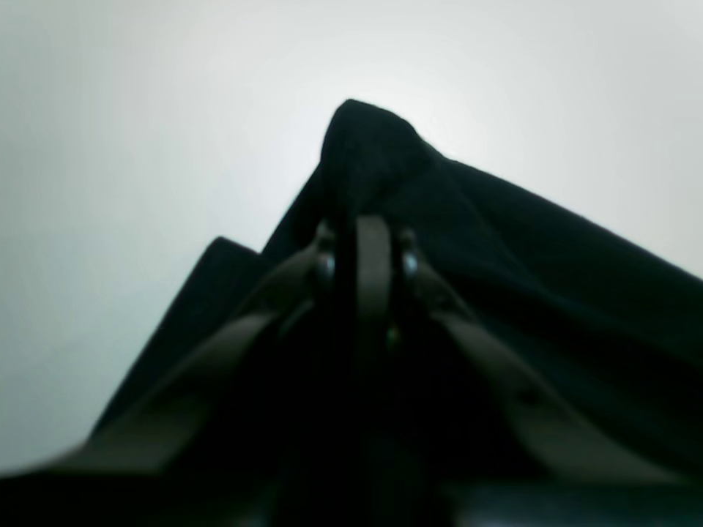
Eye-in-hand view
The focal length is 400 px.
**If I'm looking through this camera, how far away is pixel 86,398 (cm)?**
13.3 centimetres.

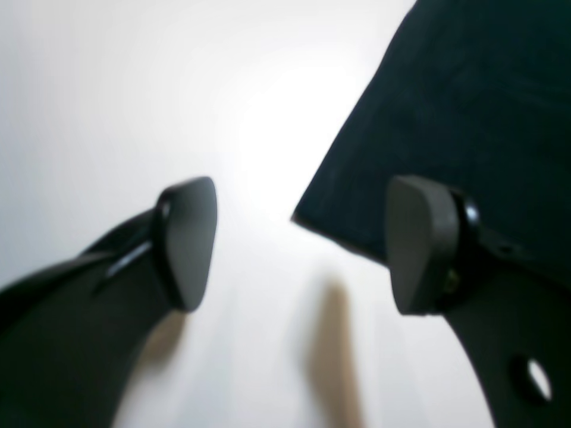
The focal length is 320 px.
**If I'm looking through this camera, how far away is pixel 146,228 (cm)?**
8.0 centimetres.

